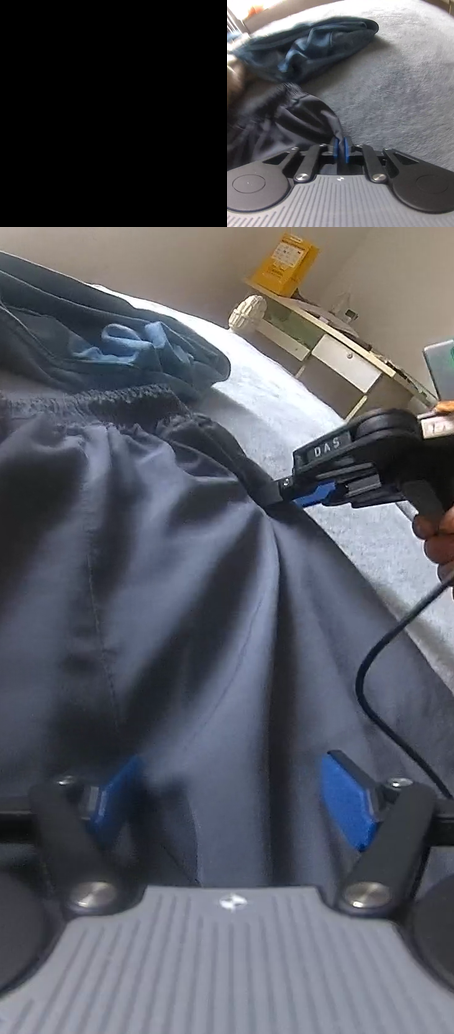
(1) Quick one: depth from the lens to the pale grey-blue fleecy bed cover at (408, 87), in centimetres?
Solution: 17.9
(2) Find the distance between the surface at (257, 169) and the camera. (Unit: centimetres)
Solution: 5.6
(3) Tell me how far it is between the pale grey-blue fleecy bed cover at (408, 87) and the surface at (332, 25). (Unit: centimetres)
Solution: 19.7
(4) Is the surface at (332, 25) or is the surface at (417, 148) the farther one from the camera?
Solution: surface at (332, 25)
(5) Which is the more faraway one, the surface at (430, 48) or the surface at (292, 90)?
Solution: surface at (430, 48)
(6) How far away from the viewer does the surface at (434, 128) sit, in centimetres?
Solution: 13.9
